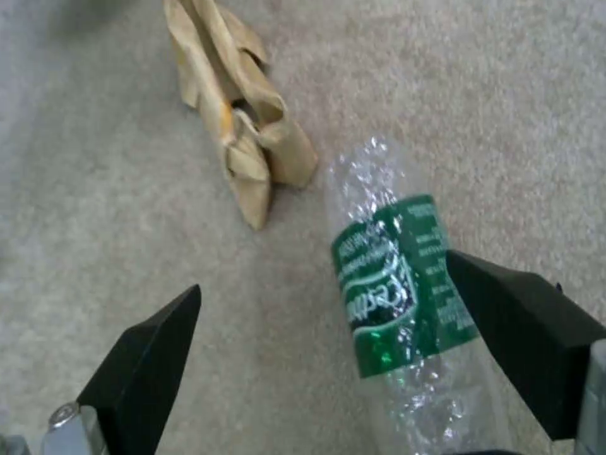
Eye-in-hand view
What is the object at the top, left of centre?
It is a crumpled piece of tan paper, possibly a paper bag.
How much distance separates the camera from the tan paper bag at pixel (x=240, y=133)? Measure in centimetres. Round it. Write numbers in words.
Nineteen centimetres
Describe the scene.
A clear plastic bottle with a green label lies on a speckled grey-beige surface, near a crumpled piece of tan paper. The black fingers of a gripper reach in from the lower left and the right.
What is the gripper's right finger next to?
The clear plastic bottle
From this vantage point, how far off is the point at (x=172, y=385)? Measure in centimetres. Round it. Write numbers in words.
Ten centimetres
